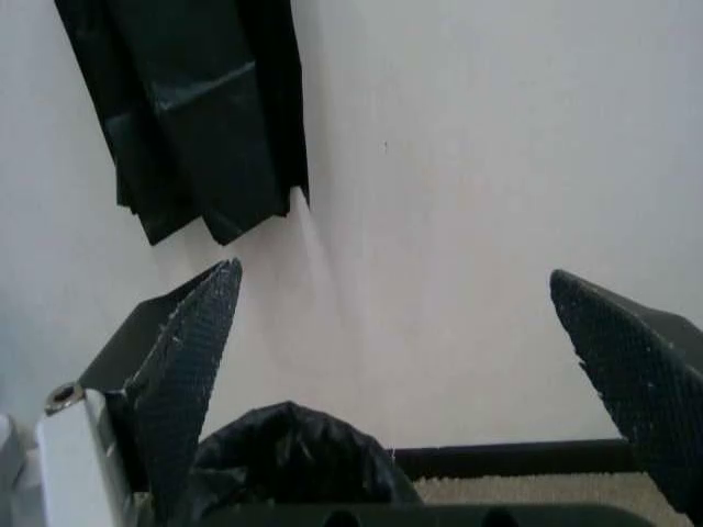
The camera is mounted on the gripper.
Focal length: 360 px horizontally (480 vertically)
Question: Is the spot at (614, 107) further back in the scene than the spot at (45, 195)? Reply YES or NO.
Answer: NO

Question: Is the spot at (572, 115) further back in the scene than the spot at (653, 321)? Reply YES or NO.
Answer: YES

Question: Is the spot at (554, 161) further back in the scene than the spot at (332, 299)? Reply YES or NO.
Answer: NO

